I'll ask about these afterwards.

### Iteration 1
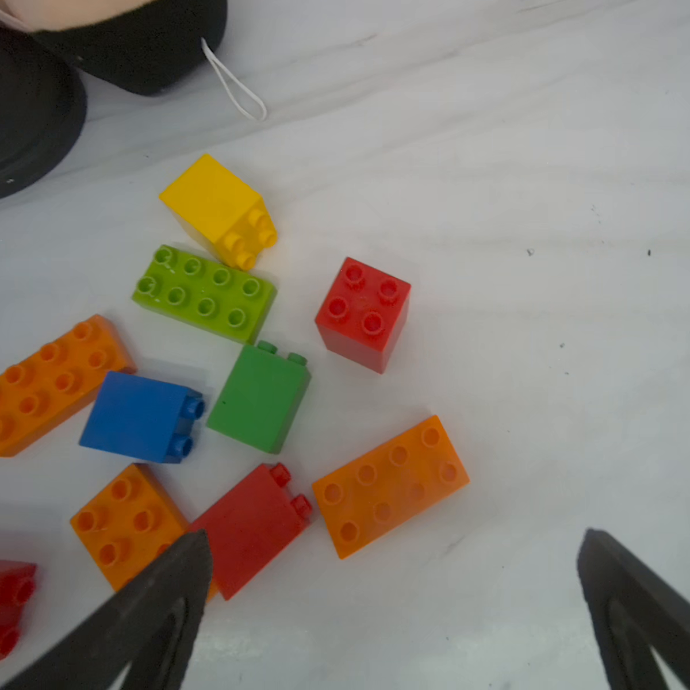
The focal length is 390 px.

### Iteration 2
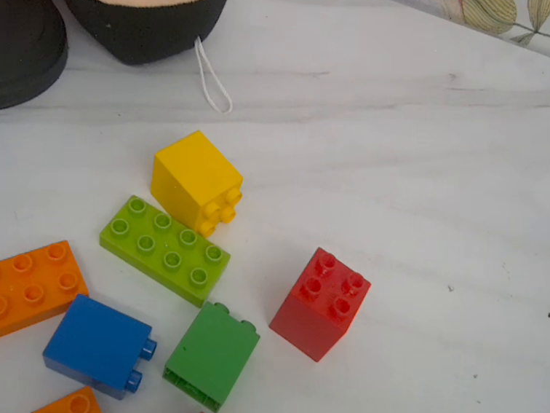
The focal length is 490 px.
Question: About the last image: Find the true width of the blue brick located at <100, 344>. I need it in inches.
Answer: 1.5 inches.

